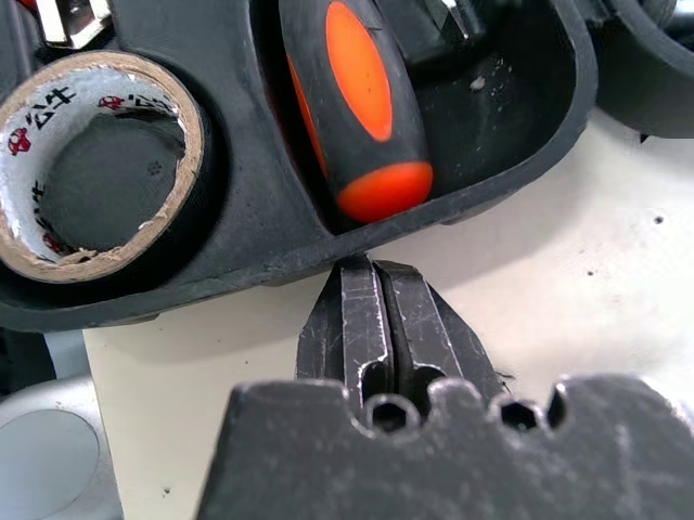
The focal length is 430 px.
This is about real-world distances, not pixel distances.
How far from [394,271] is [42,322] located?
0.254ft

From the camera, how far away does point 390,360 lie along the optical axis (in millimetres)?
65

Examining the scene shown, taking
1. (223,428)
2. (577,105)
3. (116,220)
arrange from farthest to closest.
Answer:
(116,220)
(577,105)
(223,428)

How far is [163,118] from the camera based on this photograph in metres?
0.123

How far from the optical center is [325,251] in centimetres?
8.8

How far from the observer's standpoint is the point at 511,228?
0.121 m

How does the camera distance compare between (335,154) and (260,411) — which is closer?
(260,411)

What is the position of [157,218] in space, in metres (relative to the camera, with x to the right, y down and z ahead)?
(-0.046, -0.009, 0.106)

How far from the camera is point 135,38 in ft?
0.402

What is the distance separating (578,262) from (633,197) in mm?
25

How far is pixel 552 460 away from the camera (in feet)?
0.142

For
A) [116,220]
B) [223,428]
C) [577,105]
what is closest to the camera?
[223,428]

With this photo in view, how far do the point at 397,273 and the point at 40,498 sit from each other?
0.260 meters

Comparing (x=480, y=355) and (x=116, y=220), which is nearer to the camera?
(x=480, y=355)

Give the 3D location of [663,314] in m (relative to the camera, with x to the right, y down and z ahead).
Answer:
(0.083, 0.015, 0.112)

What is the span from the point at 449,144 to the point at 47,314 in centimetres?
10.9

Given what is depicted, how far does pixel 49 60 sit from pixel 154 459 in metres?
0.123

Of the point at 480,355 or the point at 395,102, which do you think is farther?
the point at 395,102

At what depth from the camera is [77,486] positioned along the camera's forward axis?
0.233m

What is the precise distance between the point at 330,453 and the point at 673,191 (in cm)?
12.5

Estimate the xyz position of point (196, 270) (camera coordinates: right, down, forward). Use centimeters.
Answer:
(-3.8, 0.4, 11.3)

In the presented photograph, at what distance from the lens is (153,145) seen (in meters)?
0.122

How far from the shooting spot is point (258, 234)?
0.362ft
